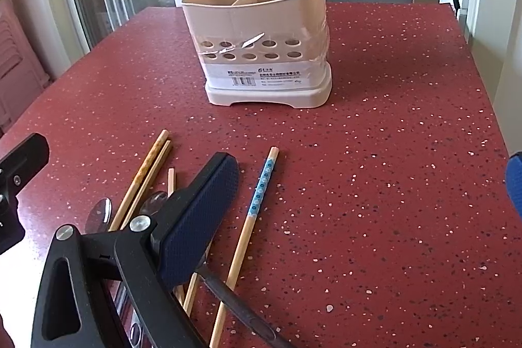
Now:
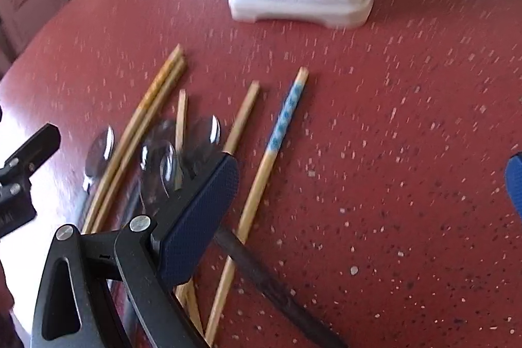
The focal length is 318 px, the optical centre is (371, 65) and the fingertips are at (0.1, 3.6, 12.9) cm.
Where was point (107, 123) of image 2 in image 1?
[104, 194]
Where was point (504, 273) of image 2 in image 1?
[465, 300]
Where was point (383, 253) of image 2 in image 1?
[354, 292]
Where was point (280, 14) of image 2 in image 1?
[251, 100]
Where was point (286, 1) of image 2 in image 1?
[255, 88]
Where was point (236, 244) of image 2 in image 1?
[226, 291]
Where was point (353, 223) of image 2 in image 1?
[325, 270]
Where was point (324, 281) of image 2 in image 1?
[305, 319]
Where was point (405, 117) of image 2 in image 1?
[364, 180]
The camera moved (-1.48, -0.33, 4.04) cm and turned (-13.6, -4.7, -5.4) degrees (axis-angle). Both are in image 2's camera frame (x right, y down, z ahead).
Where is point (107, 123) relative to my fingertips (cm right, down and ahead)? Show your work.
Same point in image 1: (104, 194)
Lens distortion: too large to triangulate
Depth ≈ 20.1 cm
Right of the camera ≈ -22.9 cm
Down from the camera ≈ 5.0 cm
From the fingertips = (right, down, depth) − fingertips = (-22.9, 5.0, 20.1) − (0.1, 3.6, 12.9) = (-23.0, 1.4, 7.2) cm
Between the fingers? no
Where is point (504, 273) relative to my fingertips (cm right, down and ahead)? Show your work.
Same point in image 1: (465, 300)
Lens distortion: too large to triangulate
Depth ≈ 14.2 cm
Right of the camera ≈ 7.6 cm
Down from the camera ≈ 11.9 cm
From the fingertips = (right, down, depth) − fingertips = (7.6, 11.9, 14.2) − (0.1, 3.6, 12.9) = (7.5, 8.3, 1.3) cm
Between the fingers? no
